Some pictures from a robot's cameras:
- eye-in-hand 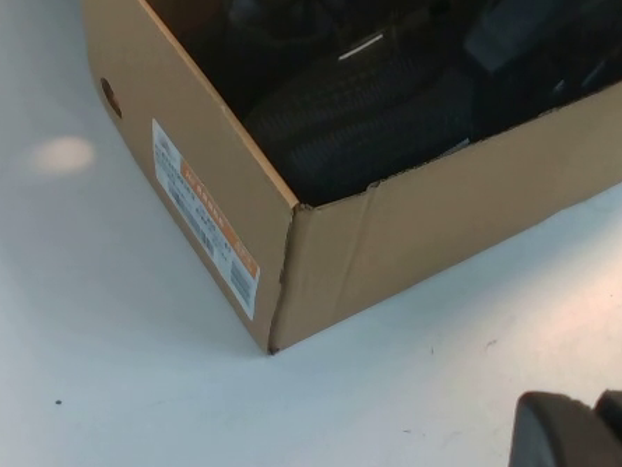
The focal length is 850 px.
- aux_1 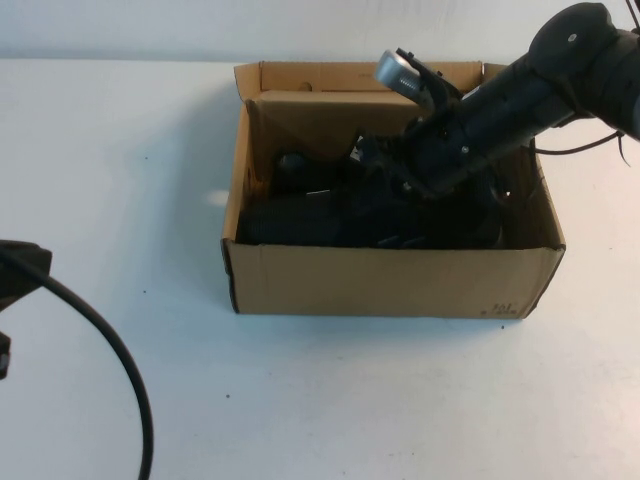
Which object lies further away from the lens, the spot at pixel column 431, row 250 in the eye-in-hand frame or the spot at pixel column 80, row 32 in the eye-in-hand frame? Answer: spot at pixel column 80, row 32 in the eye-in-hand frame
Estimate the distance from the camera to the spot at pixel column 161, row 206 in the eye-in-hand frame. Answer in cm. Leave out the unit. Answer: 48.9
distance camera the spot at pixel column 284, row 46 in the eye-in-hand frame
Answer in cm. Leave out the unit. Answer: 45.7
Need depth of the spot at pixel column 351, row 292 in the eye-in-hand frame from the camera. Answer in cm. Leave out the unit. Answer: 43.2
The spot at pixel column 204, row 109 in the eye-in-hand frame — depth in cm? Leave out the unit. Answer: 37.7
